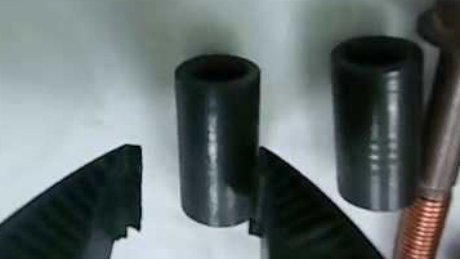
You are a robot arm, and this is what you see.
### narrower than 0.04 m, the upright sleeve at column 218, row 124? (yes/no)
yes

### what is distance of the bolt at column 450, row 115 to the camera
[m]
Somewhere near 0.121 m.

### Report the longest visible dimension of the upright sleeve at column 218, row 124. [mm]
Around 38 mm, longest side.

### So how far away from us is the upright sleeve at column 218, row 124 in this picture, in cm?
It's roughly 11.7 cm from the lens.

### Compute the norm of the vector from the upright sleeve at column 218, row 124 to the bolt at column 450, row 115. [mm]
About 49 mm, straight-line.

